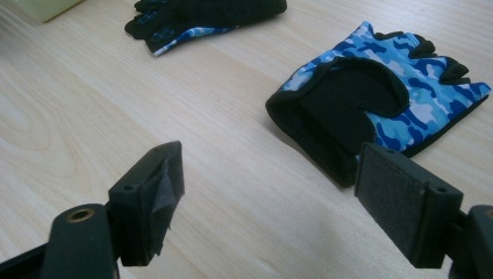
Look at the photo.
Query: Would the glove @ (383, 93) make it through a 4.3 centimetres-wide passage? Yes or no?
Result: No.
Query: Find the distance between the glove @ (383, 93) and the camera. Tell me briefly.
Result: The glove @ (383, 93) lies at roughly 14.8 centimetres from the camera.
